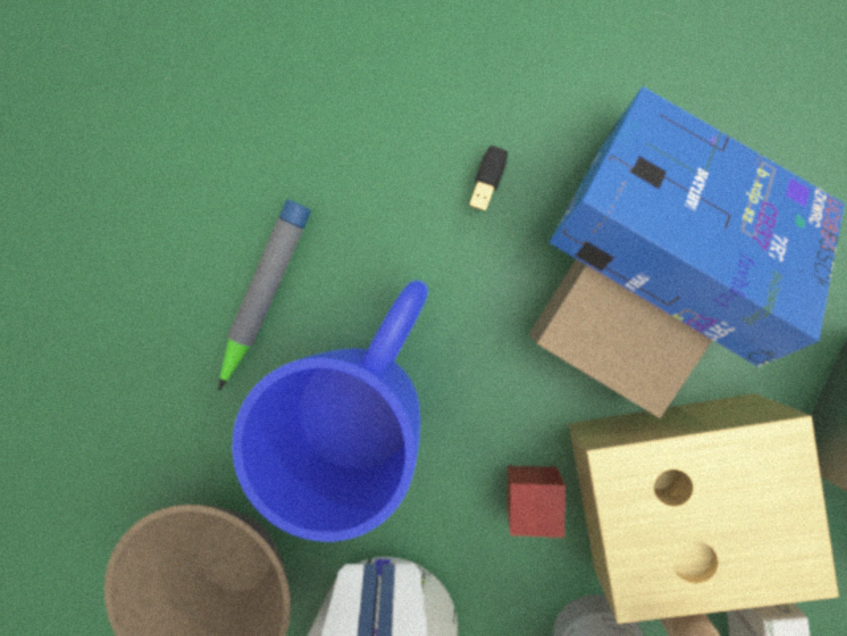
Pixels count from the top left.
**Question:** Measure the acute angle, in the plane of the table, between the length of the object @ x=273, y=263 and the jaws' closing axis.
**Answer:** 63°

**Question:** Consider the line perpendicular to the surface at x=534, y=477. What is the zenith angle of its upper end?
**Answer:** 90°

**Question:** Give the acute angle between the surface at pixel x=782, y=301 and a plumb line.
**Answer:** 57°

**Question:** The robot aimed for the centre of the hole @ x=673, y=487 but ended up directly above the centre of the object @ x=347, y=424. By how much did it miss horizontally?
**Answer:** 14.9 centimetres

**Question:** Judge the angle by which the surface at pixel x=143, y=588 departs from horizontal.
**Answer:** 62°

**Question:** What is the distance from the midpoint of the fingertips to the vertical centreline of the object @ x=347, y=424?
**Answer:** 4.8 centimetres

